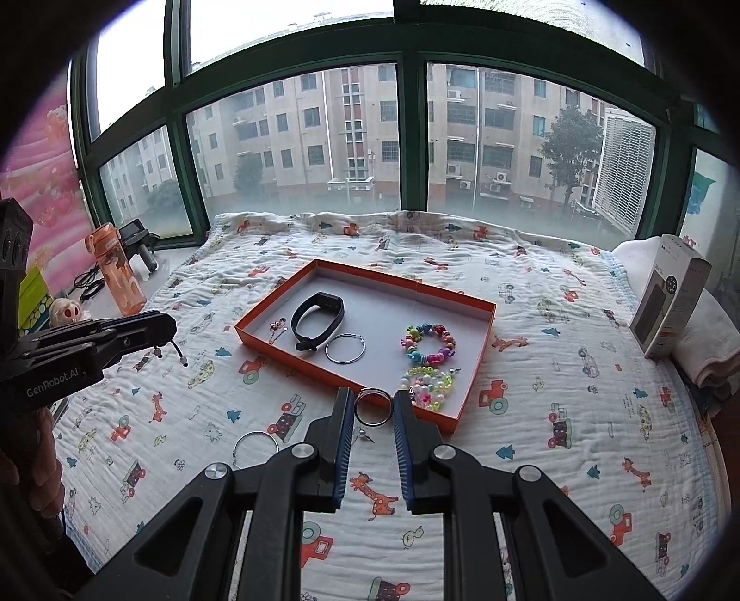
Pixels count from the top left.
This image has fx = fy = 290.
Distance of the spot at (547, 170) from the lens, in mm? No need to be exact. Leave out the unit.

463

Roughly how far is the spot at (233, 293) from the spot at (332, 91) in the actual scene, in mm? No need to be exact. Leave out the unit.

463

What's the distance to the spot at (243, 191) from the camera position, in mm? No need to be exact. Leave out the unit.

643

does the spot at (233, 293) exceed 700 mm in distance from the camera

No.

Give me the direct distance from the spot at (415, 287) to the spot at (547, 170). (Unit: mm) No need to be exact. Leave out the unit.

420

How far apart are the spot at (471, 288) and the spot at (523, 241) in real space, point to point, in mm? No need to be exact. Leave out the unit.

228

